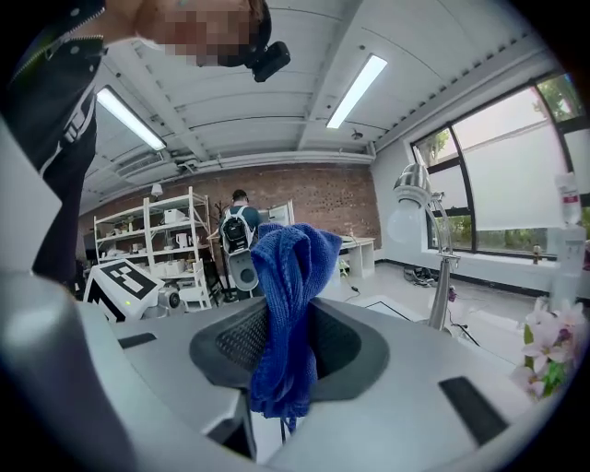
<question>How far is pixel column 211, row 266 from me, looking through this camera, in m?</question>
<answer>2.37 metres from the camera.</answer>
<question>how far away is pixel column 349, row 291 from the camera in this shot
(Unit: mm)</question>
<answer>Maybe 2103 millimetres.</answer>
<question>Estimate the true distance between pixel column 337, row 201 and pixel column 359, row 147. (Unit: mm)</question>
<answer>I'd say 1552 millimetres.</answer>
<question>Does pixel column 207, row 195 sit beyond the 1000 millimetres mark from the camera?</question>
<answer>yes</answer>
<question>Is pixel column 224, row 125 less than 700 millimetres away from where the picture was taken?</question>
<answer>no</answer>
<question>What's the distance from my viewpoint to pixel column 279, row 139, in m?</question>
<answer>Estimated at 2.46 metres.</answer>
